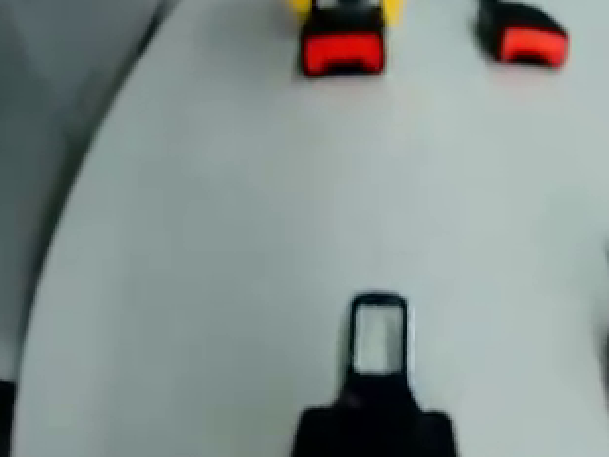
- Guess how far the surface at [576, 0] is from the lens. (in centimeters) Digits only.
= 32.8
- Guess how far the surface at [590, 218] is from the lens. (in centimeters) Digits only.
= 16.8
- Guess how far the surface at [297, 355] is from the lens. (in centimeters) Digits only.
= 15.2
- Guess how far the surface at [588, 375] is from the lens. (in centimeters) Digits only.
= 12.7
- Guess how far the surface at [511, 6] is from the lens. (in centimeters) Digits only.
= 23.9
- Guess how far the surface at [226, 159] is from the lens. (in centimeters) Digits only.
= 22.2
